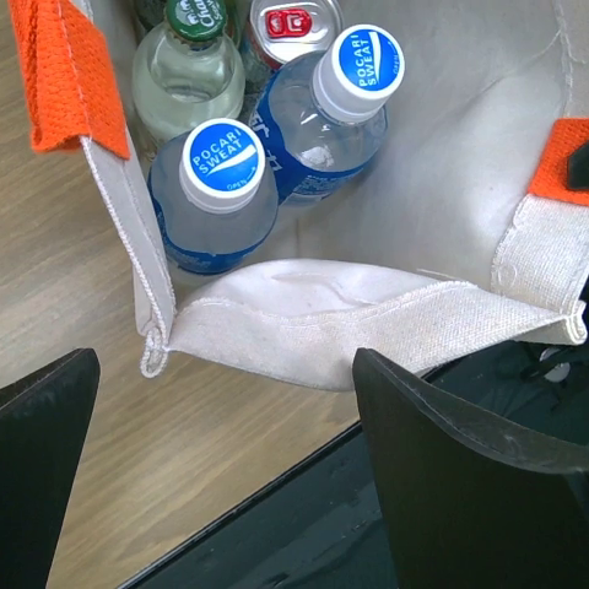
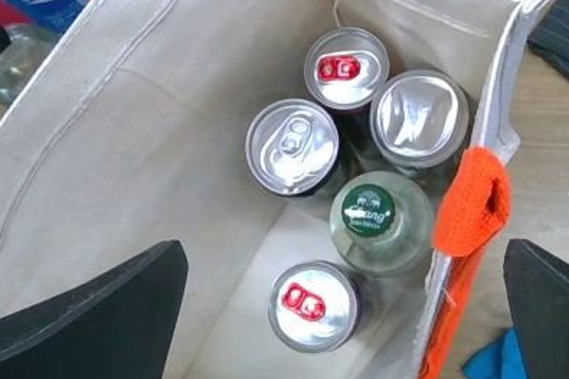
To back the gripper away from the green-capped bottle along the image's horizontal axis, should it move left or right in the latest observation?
left
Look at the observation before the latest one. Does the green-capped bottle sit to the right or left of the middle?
left
